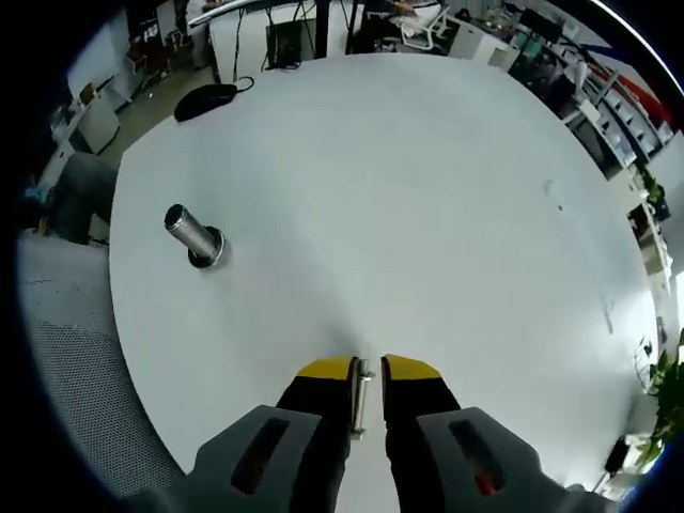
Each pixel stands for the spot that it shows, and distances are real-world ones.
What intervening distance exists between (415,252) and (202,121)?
33.0 cm

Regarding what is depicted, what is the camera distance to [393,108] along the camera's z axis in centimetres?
25.4

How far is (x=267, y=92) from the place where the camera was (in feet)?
0.812

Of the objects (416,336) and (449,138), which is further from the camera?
(449,138)

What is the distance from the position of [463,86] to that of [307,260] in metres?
0.471

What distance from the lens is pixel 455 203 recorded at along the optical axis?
8.12 inches

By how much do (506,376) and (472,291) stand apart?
0.089 m

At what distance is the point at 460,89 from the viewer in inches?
12.59

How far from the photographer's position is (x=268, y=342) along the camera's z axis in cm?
14.5

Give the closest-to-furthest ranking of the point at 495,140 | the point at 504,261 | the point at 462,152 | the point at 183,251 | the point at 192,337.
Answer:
the point at 192,337
the point at 183,251
the point at 504,261
the point at 462,152
the point at 495,140

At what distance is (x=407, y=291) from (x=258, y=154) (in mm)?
197

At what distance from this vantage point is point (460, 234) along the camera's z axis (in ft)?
0.636

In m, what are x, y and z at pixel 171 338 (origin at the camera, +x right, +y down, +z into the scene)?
(-0.155, 0.066, 0.132)

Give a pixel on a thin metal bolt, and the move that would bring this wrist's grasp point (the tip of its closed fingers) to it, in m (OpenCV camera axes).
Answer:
[362, 402], offset (-0.008, 0.047, 0.010)

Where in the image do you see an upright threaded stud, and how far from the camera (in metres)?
(192,235), 0.118 metres

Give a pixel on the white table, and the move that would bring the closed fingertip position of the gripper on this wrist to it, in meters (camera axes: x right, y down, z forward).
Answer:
[428,192], offset (0.056, -0.119, 0.078)

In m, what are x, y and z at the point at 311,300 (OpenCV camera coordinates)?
(-0.034, 0.030, 0.159)

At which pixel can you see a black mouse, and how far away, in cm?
[207,99], 21.2 cm

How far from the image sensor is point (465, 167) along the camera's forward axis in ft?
0.750

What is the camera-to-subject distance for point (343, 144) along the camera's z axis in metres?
0.216

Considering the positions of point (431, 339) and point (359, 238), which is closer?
point (431, 339)
